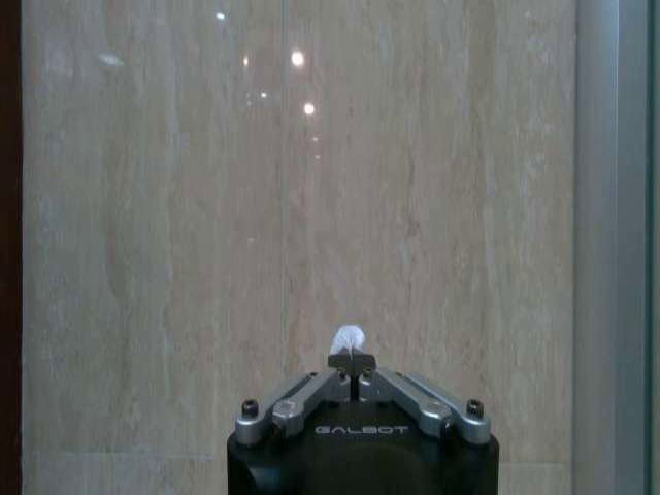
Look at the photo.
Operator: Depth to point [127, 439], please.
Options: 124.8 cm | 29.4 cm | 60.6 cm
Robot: 29.4 cm
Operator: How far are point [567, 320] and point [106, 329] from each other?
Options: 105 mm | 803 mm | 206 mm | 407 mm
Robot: 407 mm
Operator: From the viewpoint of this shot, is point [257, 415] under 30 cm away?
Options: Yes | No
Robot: Yes
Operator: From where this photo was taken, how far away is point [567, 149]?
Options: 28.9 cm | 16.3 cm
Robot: 28.9 cm
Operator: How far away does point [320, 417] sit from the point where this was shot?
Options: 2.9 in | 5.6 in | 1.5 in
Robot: 5.6 in
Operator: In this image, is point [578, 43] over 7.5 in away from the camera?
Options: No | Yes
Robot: Yes
